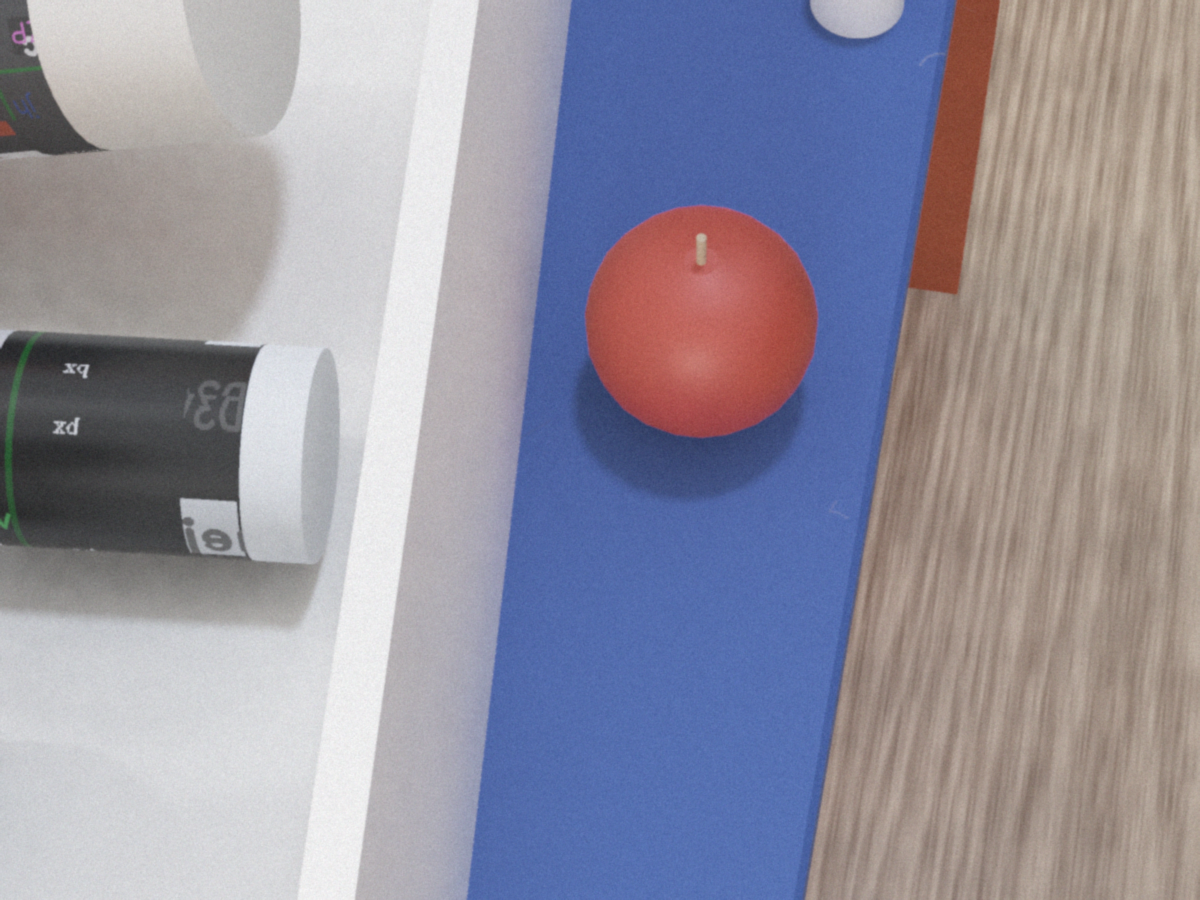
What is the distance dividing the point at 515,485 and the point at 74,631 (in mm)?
119

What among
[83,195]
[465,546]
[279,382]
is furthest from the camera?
[83,195]

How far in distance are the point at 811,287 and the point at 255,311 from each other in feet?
0.502

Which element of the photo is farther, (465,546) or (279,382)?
(279,382)

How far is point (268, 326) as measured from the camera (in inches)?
29.19

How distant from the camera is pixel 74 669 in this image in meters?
0.691

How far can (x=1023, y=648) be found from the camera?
1382mm

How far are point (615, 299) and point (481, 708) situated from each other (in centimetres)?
10.8

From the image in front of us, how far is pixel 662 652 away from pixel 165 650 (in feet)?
0.411

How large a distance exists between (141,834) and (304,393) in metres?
0.114

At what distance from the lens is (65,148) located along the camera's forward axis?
69.2 cm

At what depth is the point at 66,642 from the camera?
69.5 cm

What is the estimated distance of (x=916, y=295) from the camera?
4.893 feet

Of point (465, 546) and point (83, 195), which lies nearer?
point (465, 546)

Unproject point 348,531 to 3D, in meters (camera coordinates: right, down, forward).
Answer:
(-0.065, 0.021, 0.708)

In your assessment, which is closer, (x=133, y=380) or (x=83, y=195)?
(x=133, y=380)

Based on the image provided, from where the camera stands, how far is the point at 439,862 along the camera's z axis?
60.1 cm

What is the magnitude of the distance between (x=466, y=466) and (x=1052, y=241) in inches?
37.31

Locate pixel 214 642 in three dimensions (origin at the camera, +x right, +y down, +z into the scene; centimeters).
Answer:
(-9.7, 4.9, 69.3)

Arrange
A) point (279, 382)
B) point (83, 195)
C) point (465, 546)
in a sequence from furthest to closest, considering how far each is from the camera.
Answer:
point (83, 195), point (279, 382), point (465, 546)

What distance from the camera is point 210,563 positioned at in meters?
0.705

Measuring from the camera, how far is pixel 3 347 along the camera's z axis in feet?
2.226

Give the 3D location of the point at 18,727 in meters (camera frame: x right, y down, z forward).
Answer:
(-0.145, 0.069, 0.683)
